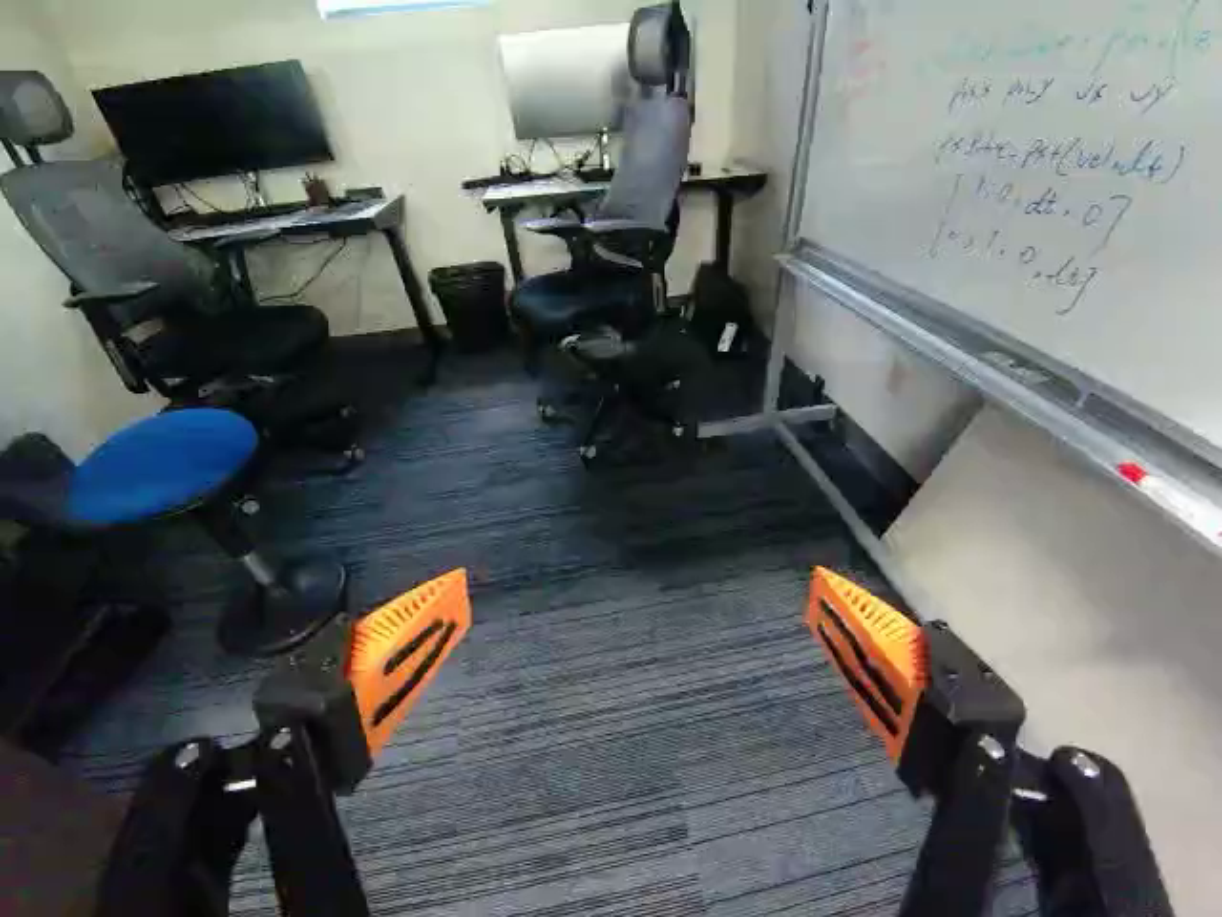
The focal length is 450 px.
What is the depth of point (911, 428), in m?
1.344
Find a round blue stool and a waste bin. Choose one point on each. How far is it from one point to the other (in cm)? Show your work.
Round blue stool: at (165, 467), depth ≈ 88.5 cm
Waste bin: at (470, 302), depth ≈ 233.3 cm
Gap in the image plane ≈ 88.0 cm
Depth gap = 233.3 - 88.5 = 144.8 cm
Distance = √(gap in the image plane² + depth gap²) = √(88.0² + 144.8²) = 169.4 cm
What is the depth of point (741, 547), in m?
1.339
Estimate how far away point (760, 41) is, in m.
1.845
